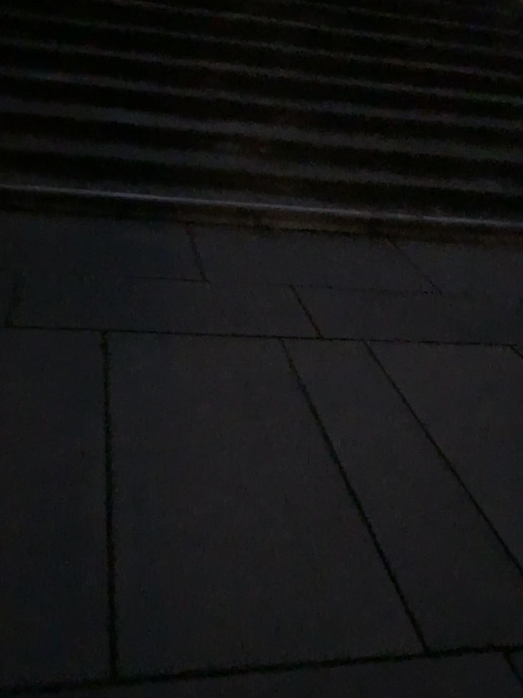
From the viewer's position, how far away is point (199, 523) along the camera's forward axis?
2137 mm

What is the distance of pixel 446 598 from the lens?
2006mm

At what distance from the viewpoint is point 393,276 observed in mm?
4283

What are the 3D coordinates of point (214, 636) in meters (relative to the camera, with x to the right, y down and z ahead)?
(-0.11, 0.68, 1.78)

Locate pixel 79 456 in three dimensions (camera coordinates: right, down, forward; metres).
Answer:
(-0.56, 0.33, 2.33)

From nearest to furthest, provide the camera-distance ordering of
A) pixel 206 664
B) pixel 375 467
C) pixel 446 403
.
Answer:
1. pixel 206 664
2. pixel 375 467
3. pixel 446 403

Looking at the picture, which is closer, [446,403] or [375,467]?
[375,467]

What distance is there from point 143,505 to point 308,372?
1101 millimetres

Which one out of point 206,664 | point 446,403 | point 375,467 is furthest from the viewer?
point 446,403

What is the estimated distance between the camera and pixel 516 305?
4.13m

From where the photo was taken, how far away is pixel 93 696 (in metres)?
1.60

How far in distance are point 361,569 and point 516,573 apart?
1.52 feet

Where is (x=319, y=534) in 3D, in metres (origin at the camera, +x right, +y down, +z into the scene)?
(0.17, 0.54, 2.17)

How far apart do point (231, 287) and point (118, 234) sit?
0.85m

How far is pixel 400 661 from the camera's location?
1.79m

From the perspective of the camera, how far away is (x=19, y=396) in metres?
2.59

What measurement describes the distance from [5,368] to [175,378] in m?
0.61

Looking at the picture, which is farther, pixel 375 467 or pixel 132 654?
pixel 375 467

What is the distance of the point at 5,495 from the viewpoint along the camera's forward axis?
6.97ft

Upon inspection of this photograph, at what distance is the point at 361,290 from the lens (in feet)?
13.1

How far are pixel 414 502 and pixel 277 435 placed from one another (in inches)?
20.8

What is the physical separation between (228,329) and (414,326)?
98cm
